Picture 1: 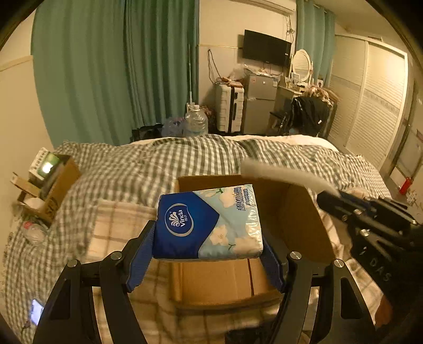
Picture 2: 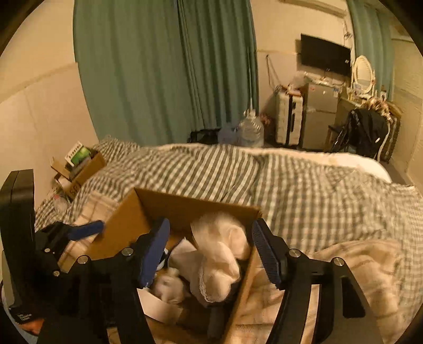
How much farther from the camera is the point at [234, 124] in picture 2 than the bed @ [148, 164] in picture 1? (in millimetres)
1715 millimeters
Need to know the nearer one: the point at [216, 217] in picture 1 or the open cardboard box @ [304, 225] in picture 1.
the point at [216, 217] in picture 1
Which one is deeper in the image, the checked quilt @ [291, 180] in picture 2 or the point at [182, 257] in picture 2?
the checked quilt @ [291, 180] in picture 2
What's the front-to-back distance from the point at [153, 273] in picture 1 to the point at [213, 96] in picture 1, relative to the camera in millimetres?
roughly 1794 millimeters
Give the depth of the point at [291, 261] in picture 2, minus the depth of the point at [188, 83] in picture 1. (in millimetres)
-1840 millimeters
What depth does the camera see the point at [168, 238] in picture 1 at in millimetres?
roughly 98 millimeters
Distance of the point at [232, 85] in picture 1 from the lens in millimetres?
roughly 1594 millimeters
